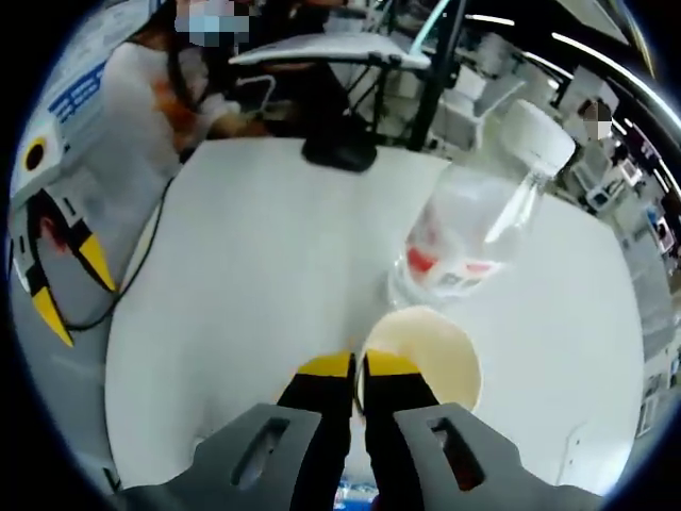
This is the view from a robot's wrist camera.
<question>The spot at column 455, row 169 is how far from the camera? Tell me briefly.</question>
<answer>Approximately 0.099 m.</answer>
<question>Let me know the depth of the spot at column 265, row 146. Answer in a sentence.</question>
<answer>Its depth is about 0.291 m.</answer>
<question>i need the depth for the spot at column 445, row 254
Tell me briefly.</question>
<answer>About 0.104 m.</answer>
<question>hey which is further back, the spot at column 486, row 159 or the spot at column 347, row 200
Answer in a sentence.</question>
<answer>I'd go with the spot at column 347, row 200.</answer>
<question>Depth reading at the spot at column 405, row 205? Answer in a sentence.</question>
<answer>It's 0.253 m away.</answer>
